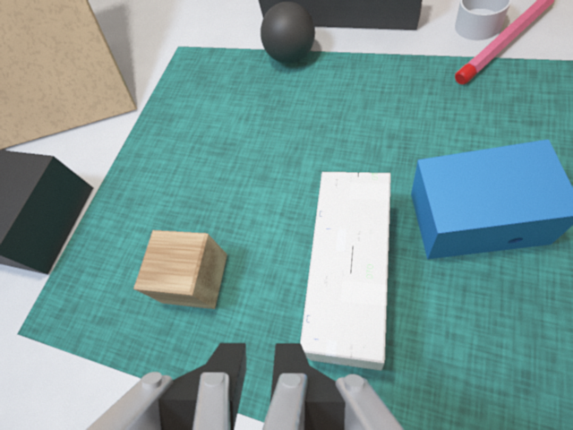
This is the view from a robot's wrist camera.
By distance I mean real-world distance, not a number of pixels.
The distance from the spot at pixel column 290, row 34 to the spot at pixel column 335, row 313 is 8.0 inches.
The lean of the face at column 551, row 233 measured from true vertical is 0 deg.
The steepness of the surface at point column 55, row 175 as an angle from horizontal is 90 deg.
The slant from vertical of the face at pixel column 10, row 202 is 90 deg.
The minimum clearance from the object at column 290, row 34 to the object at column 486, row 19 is 4.2 inches.
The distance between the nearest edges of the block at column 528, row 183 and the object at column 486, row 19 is 4.7 inches.
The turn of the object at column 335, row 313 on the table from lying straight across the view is 81 deg.
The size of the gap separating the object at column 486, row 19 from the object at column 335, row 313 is 6.1 inches.
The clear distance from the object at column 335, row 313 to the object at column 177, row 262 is 2.4 inches.
